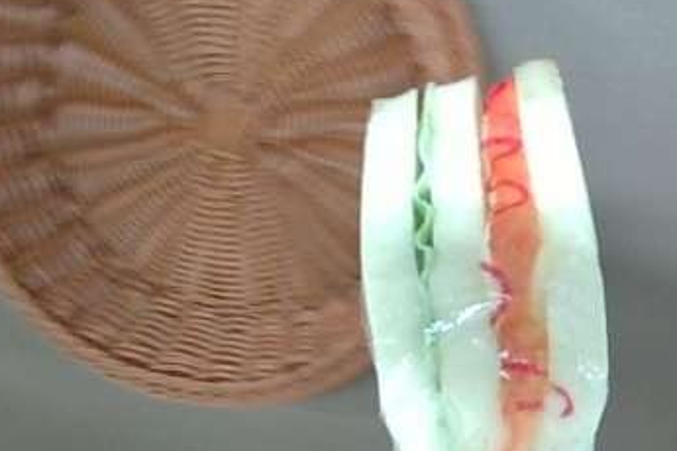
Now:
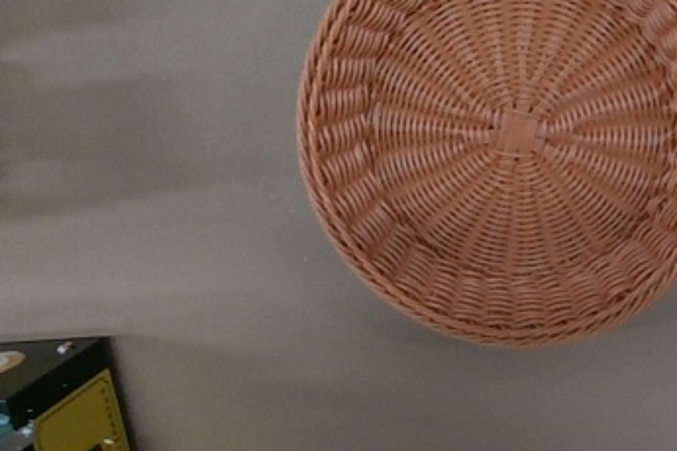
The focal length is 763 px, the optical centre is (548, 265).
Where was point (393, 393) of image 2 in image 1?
[19, 406]
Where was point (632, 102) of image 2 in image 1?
hidden
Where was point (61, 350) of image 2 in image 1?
out of view
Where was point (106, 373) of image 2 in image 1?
out of view
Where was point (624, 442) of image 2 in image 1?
out of view
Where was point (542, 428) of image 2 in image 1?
out of view
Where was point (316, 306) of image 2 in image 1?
out of view
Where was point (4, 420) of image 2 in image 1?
out of view
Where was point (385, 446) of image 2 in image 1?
out of view
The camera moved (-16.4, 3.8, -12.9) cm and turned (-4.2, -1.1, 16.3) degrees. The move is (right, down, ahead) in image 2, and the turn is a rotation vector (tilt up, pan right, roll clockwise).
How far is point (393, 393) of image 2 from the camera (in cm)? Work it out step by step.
In image 1: (19, 406)
Lens distortion: small
Corrected for the turn = (19, 406) rotated by (4.2, 1.1, -16.3) degrees = (100, 484)
Disparity in x = 100 - 393 = -293 px
Pixels from centre = 100 - 548 = -448 px
Depth = (focal length × move right - pixels from centre × move ahead) / disparity = (763 × (-16.4) - (-448) × (-12.9)) / (-293) = (-12513.2 - 5779.2) / (-293) = -18292.4 / (-293) = 62.4 cm
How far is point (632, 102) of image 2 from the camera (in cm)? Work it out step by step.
In image 1: hidden, so can't triangulate
Depth ≈ 53.8 cm
